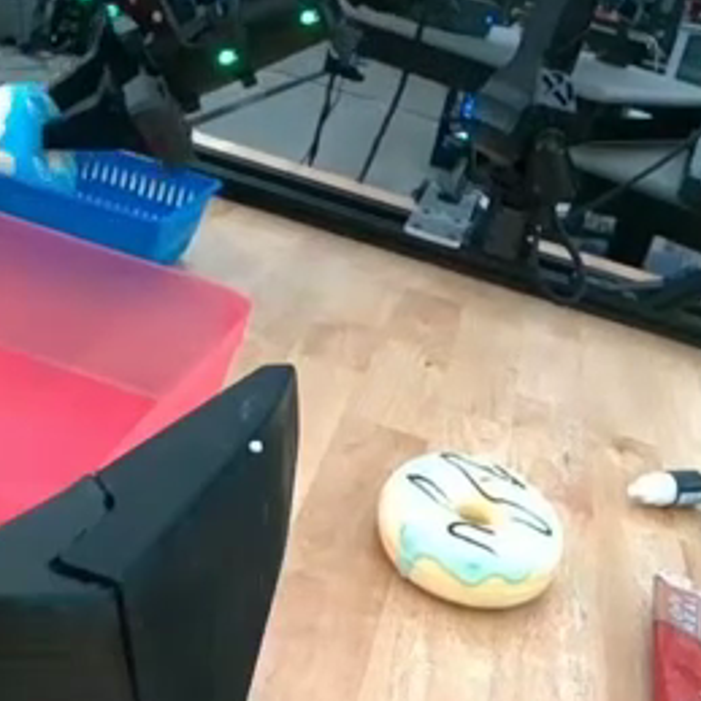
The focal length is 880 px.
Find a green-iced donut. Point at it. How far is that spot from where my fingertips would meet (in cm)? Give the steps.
Where the fingertips would meet: pixel (505, 398), depth ~ 11.0 cm
Green-iced donut: pixel (472, 526), depth ~ 37.1 cm
Ahead = object depth - fingertip depth = 37.1 - 11.0 = 26.1 cm
Right of the fingertips ~ 1.0 cm
Down from the fingertips ~ 10.0 cm
Total distance = sqrt(ahead**2 + right**2 + down**2) = sqrt(26.1**2 + 1.0**2 + 10.0**2) = 28.0 cm
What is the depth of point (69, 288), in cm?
43.6
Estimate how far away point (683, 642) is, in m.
0.357
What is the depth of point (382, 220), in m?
0.771
